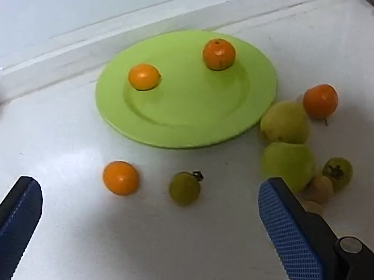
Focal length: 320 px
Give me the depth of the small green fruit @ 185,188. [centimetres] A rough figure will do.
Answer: 26 centimetres
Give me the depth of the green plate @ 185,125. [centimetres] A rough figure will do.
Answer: 34 centimetres
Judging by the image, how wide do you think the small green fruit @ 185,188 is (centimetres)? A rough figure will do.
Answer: 3 centimetres
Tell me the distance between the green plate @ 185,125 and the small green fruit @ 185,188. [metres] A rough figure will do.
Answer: 0.09 metres
